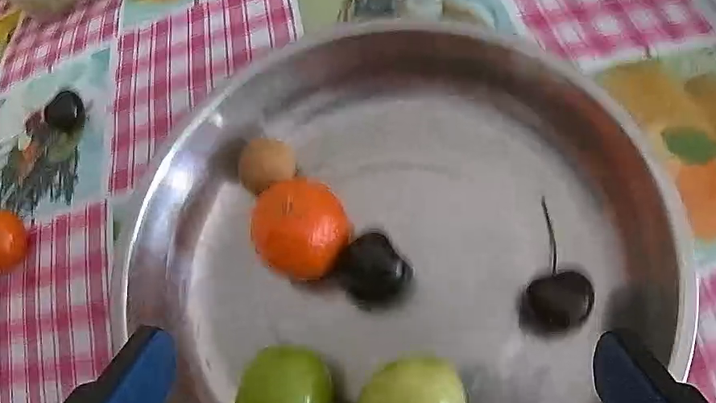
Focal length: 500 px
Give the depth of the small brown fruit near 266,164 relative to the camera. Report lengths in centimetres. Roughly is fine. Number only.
22
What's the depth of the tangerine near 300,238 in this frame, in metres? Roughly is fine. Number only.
0.19
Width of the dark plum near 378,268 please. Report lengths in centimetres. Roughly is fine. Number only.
3
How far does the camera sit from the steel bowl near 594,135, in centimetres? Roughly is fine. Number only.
20
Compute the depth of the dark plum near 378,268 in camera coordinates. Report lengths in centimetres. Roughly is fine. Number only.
19
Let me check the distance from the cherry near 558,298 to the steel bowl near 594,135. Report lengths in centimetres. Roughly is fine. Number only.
7
